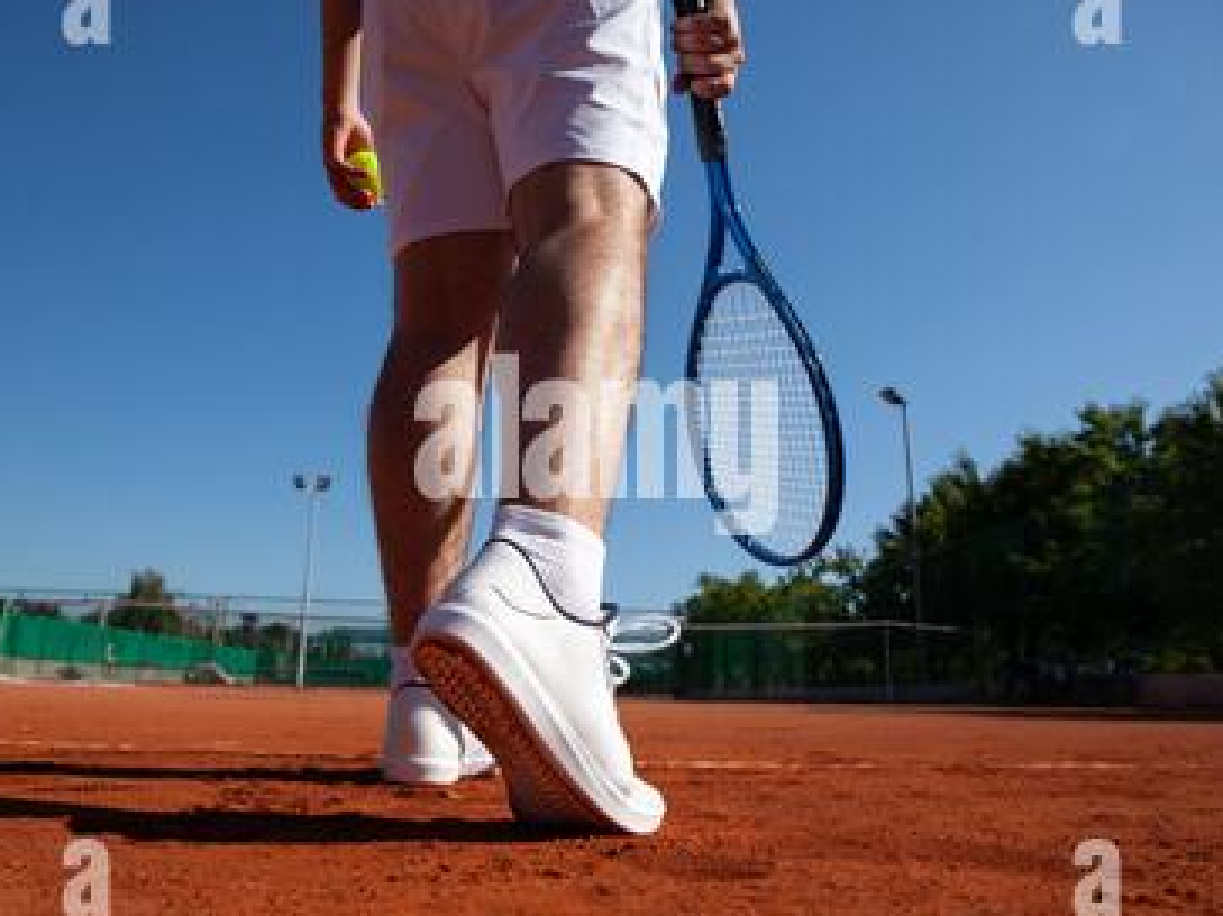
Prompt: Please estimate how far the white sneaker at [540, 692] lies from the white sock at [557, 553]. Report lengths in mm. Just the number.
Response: 101

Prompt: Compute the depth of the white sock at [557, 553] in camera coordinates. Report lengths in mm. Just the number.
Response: 1021

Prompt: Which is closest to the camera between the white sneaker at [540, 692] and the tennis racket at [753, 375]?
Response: white sneaker

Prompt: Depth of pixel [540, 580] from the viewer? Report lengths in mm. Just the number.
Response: 1006

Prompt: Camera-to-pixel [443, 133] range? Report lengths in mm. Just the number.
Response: 1322

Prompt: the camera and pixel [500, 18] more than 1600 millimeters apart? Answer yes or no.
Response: No.

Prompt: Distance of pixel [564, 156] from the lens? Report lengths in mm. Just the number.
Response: 1117

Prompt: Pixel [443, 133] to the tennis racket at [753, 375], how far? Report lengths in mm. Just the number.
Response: 463

